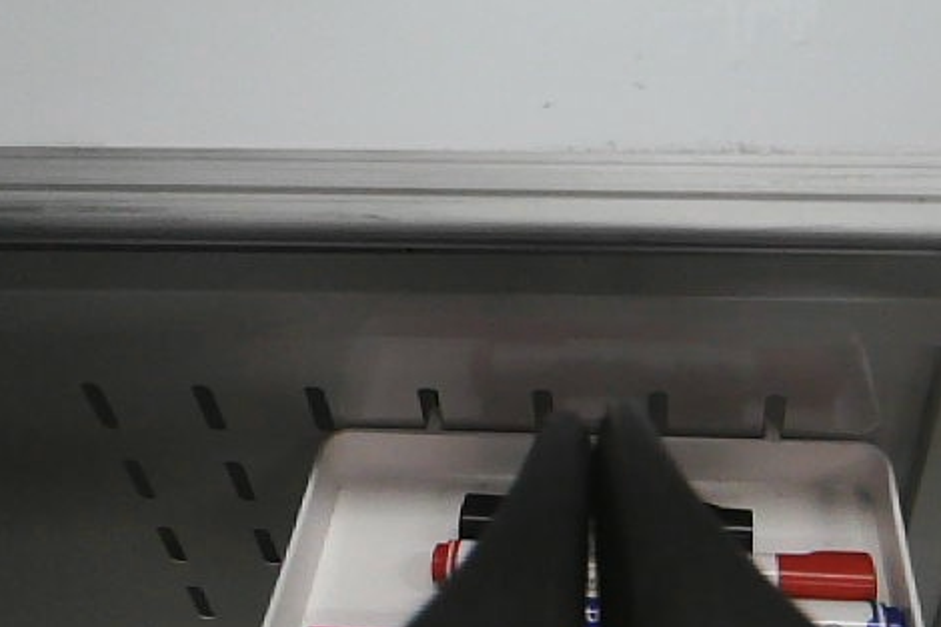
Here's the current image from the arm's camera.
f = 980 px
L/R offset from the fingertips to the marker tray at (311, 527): Left 9.4 cm
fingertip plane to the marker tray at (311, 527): 17.4 cm
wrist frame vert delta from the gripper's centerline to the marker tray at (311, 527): Down 14.1 cm
